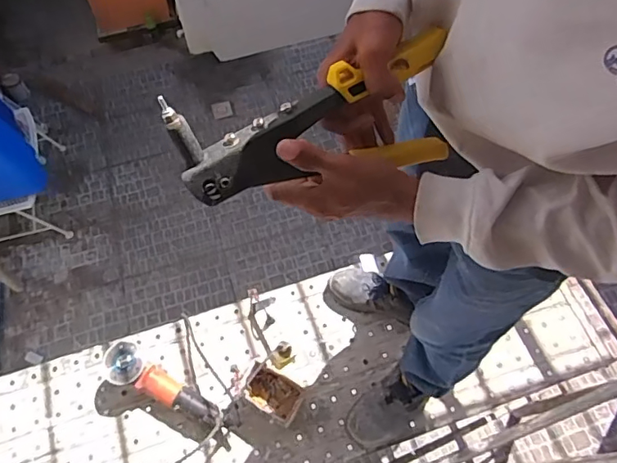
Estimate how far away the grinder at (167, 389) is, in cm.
115.1
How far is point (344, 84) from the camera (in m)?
0.393
